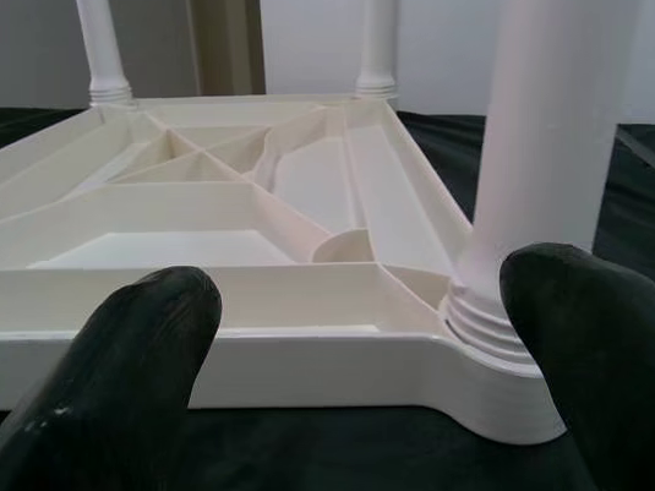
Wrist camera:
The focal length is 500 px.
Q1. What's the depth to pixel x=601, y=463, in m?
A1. 0.073 meters

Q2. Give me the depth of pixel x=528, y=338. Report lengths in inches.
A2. 3.8 inches

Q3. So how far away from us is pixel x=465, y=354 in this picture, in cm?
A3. 15.5 centimeters

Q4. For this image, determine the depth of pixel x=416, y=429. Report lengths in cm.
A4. 17.0 centimeters

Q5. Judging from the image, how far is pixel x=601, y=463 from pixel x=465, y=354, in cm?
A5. 8.3 centimeters

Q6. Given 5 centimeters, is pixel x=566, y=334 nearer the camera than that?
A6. no

